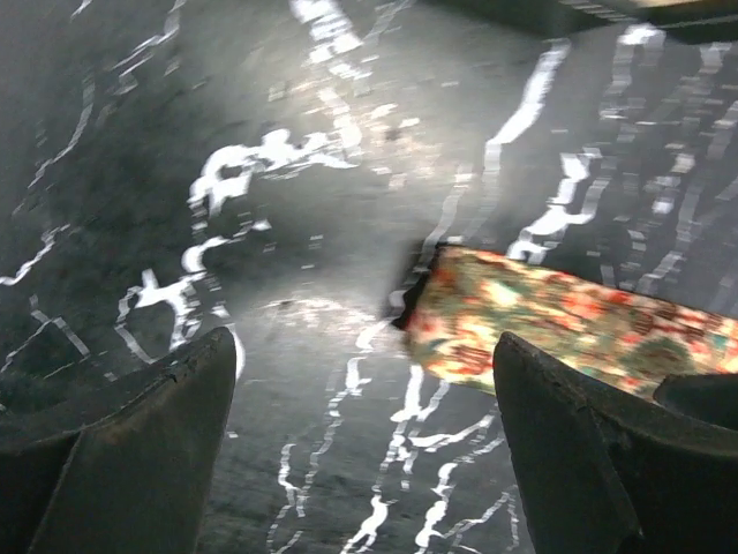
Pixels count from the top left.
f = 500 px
Fingertips to the patterned cloth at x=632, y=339, what's the distance?
Answer: About 0.17 m
